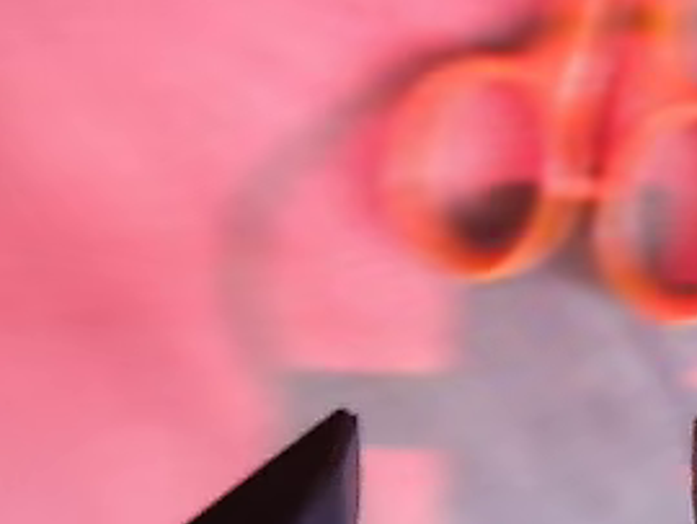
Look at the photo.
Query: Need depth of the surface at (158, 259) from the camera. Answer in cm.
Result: Around 18.2cm
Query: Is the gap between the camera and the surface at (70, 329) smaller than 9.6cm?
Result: No
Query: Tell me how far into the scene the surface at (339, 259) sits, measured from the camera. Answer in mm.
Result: Around 174mm
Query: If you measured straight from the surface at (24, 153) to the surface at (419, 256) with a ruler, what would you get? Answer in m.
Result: Around 0.062m
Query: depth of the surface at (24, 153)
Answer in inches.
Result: Around 7.2in
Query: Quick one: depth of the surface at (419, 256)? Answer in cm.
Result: Around 17.1cm
